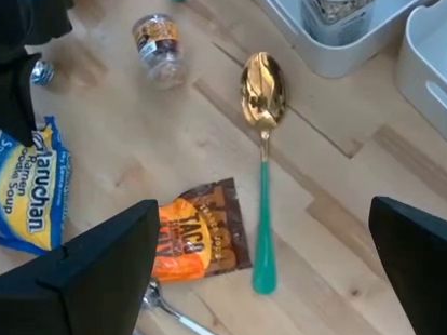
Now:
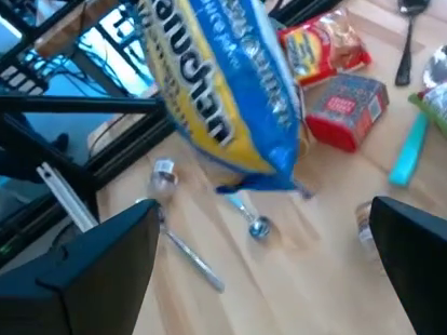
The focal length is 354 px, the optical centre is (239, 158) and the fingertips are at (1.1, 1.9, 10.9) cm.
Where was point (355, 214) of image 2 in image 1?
[133, 33]
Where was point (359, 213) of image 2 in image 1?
[137, 30]
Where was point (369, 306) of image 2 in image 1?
[158, 124]
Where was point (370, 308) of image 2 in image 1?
[159, 125]
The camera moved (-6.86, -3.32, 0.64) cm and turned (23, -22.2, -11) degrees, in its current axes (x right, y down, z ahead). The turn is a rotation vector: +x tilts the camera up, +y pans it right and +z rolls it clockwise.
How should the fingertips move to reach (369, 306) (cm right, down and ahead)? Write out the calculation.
Match in image 1: (158, 124)
Lens distortion: small
With the camera's turn undone = (158, 124) rotated by (-23, 22.2, 11) degrees = (292, 268)
Disparity in x = 292 - 369 = -77 px
Pixels from centre = 292 - 239 = 53 px
Depth = (focal length · move right - pixels from centre · move ahead) / disparity = (354 · (-6.86) - 53 · 0.64) / (-77) = (-2428.44 - 33.92) / (-77) = -2462.36 / (-77) = 32.0 cm
Right of the camera ≈ 11.9 cm
Down from the camera ≈ 13.5 cm
From the fingertips = (right, down, depth) - fingertips = (11.9, 13.5, 32.0) - (1.1, 1.9, 10.9) = (10.8, 11.6, 21.1) cm
Would closing now pinch that exact spot? no
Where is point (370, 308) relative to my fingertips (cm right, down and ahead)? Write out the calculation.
Match in image 1: (159, 125)
Lens distortion: small
With the camera's turn undone = (159, 125) rotated by (-23, 22.2, 11) degrees = (292, 270)
Disparity in x = 292 - 370 = -78 px
Pixels from centre = 292 - 239 = 53 px
Depth = (focal length · move right - pixels from centre · move ahead) / disparity = (354 · (-6.86) - 53 · 0.64) / (-78) = (-2428.44 - 33.92) / (-78) = -2462.36 / (-78) = 31.6 cm
Right of the camera ≈ 11.9 cm
Down from the camera ≈ 13.5 cm
From the fingertips = (right, down, depth) - fingertips = (11.9, 13.5, 31.6) - (1.1, 1.9, 10.9) = (10.8, 11.6, 20.7) cm
Would closing now pinch that exact spot? no
